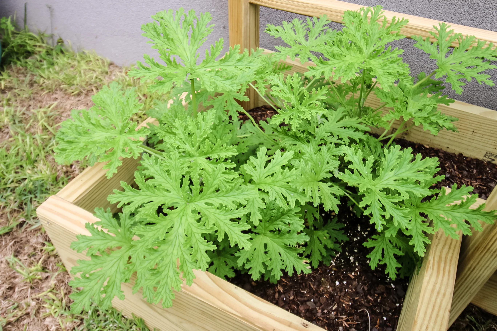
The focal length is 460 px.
Prompt: Is the green leaf near (180, 219) or is pixel (467, 145) the farther one from the camera?
Response: Pixel (467, 145) is the farther one.

Prompt: Tell me how far into the scene pixel (456, 210) sits, measured from the camera. Give it in cm.
Response: It's about 71.9 cm away.

Prompt: Hey, which is nearer the camera, the green foliage near (365, 48) or the light-colored wood plank near (98, 183)?
Response: The green foliage, I think.

Prompt: how far behind the leaf stem near (193, 98), depth-wise, is pixel (0, 235) in cm?
Response: Estimated 37.4 cm.

Prompt: quick q: the plant stalk near (361, 94) under 50 cm from the cam? Yes or no?
Response: no

Prompt: What distance is there between the green leaf near (180, 219) and the leaf stem near (193, 98) in cm?
Response: About 21.9 cm apart.

